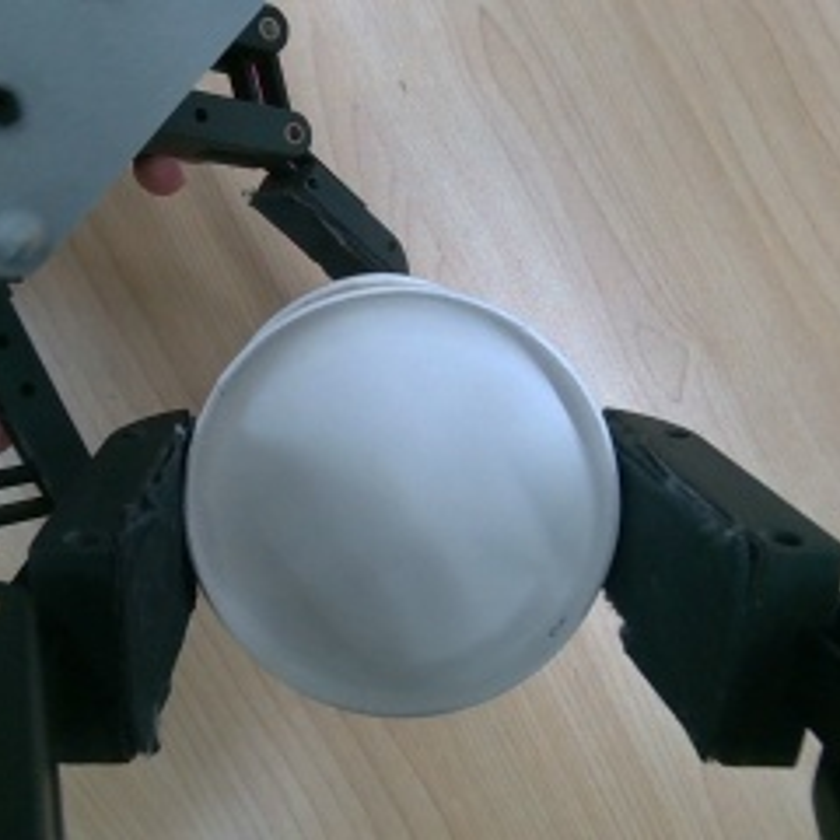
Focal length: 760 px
Teleop here, how wide is the white paper cup near (404, 484) so I can set the jaws? No need to be exact. Reply in plain English.
Answer: The width across the white paper cup near (404, 484) works out to 5 cm.
